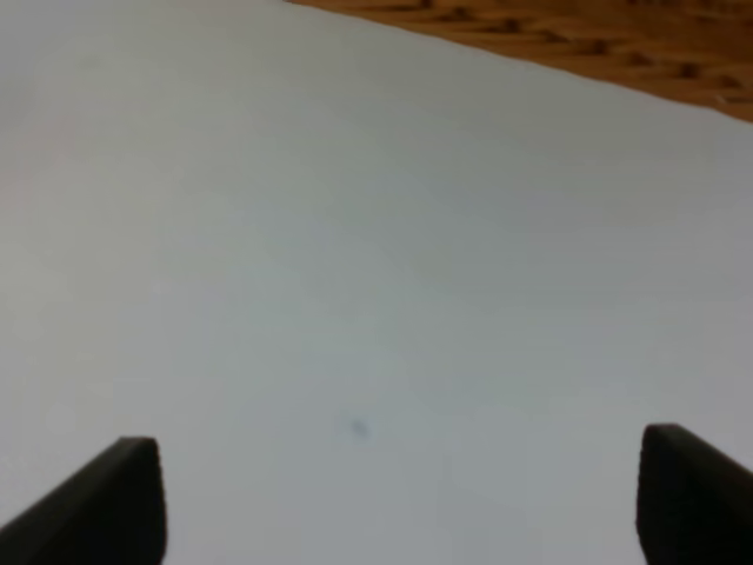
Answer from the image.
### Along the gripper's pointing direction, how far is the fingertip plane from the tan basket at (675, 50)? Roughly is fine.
Roughly 14 centimeters.

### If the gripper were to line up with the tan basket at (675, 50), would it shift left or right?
The tan basket at (675, 50)? right.

